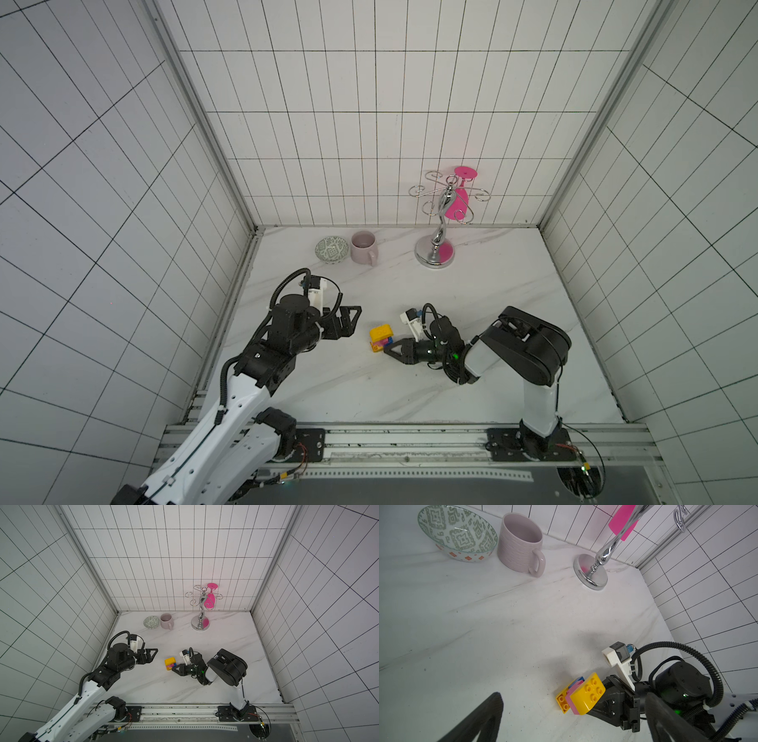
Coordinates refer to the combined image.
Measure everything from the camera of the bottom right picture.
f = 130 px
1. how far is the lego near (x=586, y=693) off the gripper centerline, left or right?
Best guess: 1.8 cm to the right.
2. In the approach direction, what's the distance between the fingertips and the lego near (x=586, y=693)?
Around 8.2 cm to go.
